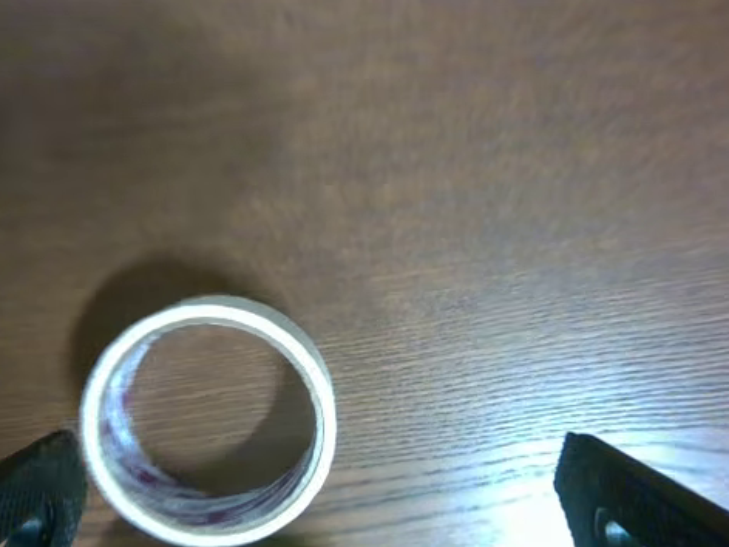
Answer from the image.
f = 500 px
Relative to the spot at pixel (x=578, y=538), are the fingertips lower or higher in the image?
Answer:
In the image, the fingertips appear higher than the spot at pixel (x=578, y=538).
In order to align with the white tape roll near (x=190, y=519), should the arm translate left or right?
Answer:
Confirmed: left.
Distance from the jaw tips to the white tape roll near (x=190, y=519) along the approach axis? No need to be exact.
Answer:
Roughly 6 cm.
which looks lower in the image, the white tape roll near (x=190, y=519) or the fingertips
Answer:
In the image, the white tape roll near (x=190, y=519) appears lower than the fingertips.
